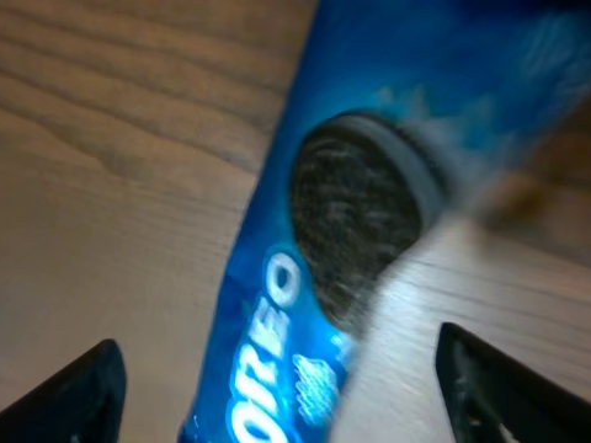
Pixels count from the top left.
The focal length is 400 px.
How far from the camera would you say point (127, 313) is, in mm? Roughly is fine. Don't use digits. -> one hundred eighty-four millimetres
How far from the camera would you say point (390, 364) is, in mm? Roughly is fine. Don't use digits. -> one hundred thirty-nine millimetres
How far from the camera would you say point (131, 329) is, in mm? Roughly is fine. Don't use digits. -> one hundred eighty-eight millimetres
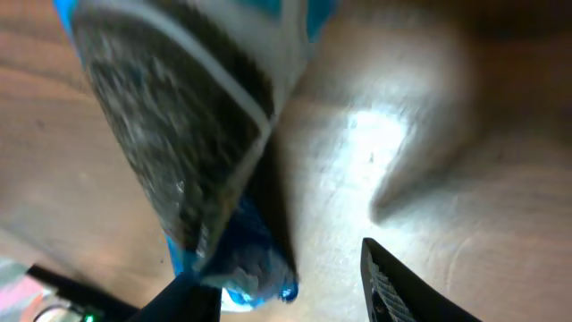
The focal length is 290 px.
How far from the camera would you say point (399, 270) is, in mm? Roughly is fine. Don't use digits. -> seventy millimetres
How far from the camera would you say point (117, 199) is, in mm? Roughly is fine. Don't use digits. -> one hundred seventy millimetres
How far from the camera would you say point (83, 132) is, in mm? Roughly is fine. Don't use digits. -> one hundred thirty-two millimetres
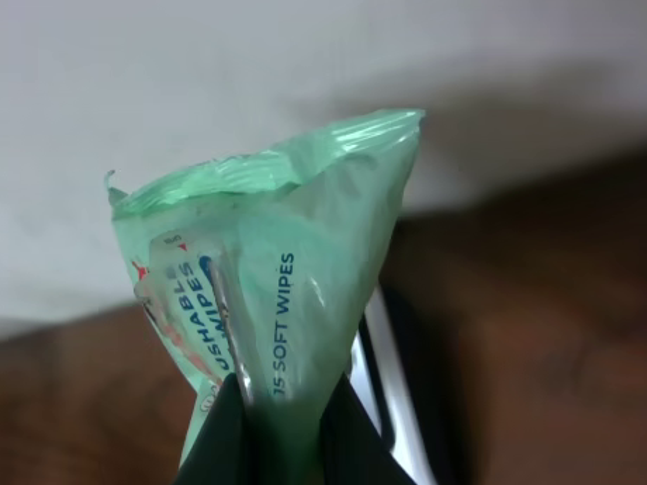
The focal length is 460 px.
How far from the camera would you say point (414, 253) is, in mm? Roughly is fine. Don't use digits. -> two hundred ninety-nine millimetres
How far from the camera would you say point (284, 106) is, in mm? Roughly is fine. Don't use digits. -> two hundred six millimetres
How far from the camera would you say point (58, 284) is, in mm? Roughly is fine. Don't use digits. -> three hundred ninety-six millimetres
